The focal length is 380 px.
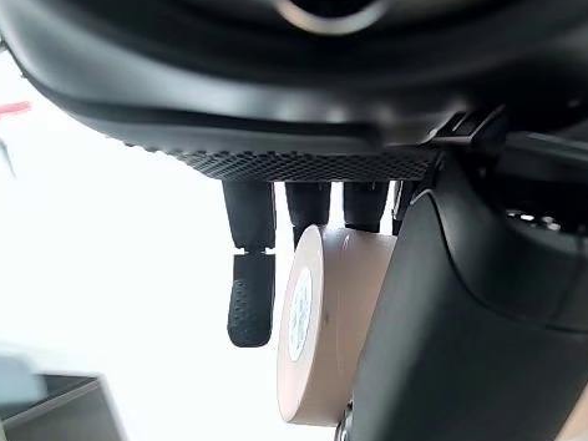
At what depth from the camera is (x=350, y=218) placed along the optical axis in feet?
0.510

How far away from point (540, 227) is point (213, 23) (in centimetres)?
5.5

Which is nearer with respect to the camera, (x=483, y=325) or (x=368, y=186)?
(x=483, y=325)

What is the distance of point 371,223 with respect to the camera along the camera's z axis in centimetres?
15.6

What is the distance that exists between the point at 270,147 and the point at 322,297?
0.194ft

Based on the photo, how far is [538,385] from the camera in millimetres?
61

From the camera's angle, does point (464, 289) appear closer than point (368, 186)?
Yes

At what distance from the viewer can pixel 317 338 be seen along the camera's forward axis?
0.362ft

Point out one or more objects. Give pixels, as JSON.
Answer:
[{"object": "beige mug", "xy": [328, 318]}]

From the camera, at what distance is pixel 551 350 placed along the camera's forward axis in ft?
0.190

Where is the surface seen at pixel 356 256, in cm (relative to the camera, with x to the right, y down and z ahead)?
(2.0, 1.2, 12.1)

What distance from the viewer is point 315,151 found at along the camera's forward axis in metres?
0.069

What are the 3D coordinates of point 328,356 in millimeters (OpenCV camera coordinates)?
(10, 41, 109)

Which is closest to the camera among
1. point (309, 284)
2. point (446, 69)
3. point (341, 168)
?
point (446, 69)

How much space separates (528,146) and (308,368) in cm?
8.5

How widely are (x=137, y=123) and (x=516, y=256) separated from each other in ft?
0.207

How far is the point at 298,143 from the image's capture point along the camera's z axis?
6.6 centimetres

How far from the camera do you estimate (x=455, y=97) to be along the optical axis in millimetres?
52
